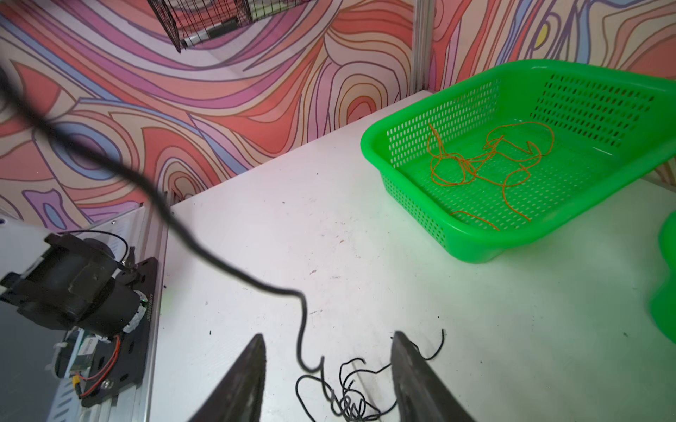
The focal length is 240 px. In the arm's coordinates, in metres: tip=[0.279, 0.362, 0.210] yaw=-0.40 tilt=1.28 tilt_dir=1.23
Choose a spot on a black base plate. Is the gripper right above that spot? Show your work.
Black base plate: at (146, 289)
Where the gripper would land: (362, 419)
Offset right in the image: about -0.327 m
Offset up in the image: about 0.163 m
Image right, in the arm's axes = (cos(yaw), sin(yaw)) = (cos(-0.40), sin(-0.40)) = (0.921, -0.389)
Image up, in the arm's axes = (-sin(yaw), cos(yaw)) = (0.389, 0.921)
Move = offset right * image right + offset up * image up = -0.327 * (0.921, -0.389) + 0.163 * (0.389, 0.921) = (-0.238, 0.277) m
Target = tip + move = (0.279, 0.362) + (-0.238, 0.277) = (0.041, 0.639) m
Length of the move = sqrt((-0.238)^2 + 0.277^2) = 0.365 m
Lined up (within 0.02 m)? 0.365 >= 0.02, so no
